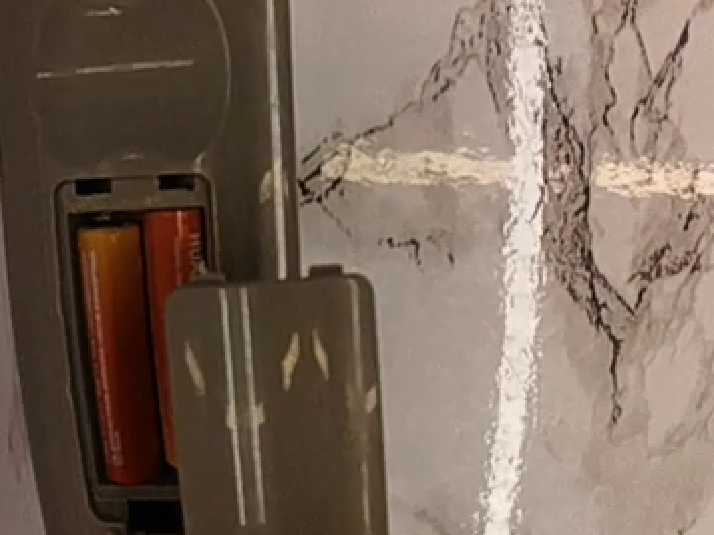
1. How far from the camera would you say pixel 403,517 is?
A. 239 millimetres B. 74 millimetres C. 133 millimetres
C
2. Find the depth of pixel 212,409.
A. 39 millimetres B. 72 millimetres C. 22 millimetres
B
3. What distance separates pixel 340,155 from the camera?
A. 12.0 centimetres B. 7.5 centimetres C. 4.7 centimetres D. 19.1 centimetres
A
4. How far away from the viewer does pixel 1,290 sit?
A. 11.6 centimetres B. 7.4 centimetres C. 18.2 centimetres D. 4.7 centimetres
A
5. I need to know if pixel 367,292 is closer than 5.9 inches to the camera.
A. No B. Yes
B
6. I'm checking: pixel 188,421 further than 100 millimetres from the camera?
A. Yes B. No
B
